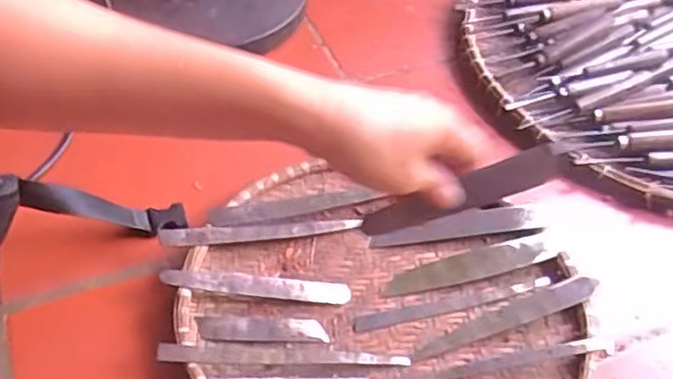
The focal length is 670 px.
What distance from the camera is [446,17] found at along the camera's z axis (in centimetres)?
87.4

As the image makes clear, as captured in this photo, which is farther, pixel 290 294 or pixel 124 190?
pixel 124 190

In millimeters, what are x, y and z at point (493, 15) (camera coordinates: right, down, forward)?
(198, -217, 859)

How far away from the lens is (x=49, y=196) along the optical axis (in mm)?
558

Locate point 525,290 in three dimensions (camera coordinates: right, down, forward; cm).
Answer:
(16.8, 9.0, 59.0)

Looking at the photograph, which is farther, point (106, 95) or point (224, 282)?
point (224, 282)

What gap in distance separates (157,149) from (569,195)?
1.351ft

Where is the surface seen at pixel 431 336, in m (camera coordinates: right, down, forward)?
(0.080, 0.125, 0.559)

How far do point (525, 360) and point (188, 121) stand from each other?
1.148ft

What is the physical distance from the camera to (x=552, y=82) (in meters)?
0.768

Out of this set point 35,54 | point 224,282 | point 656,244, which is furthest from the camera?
point 656,244

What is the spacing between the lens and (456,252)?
2.019 ft

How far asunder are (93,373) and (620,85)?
2.023 ft

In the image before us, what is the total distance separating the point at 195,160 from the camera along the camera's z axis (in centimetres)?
65.9

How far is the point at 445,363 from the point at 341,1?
543 mm

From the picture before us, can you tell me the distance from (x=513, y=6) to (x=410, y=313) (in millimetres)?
473

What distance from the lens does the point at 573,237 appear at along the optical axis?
0.624m

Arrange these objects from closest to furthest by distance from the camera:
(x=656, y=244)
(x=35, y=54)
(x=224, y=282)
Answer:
(x=35, y=54)
(x=224, y=282)
(x=656, y=244)

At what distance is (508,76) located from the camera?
78.1 centimetres

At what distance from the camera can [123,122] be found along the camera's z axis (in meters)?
0.341

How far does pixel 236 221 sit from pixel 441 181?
0.822 ft

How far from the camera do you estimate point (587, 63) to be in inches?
30.60

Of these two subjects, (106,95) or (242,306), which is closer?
(106,95)
